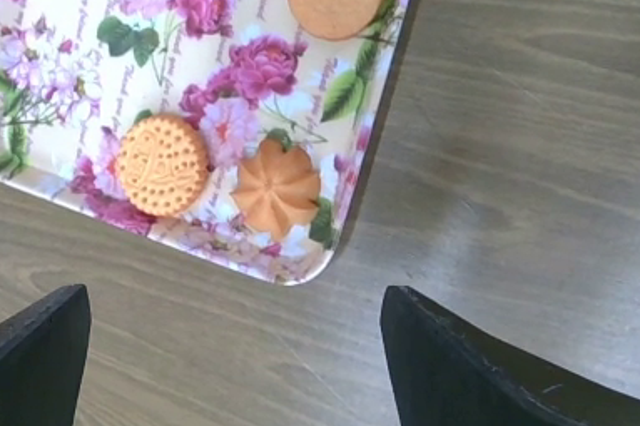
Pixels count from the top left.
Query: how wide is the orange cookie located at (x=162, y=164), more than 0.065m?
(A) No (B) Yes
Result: (A)
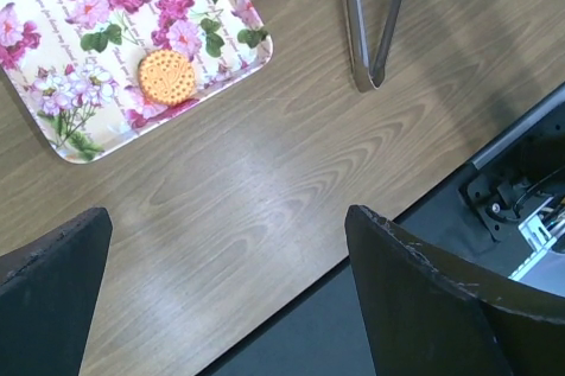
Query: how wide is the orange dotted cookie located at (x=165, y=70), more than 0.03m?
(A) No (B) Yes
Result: (B)
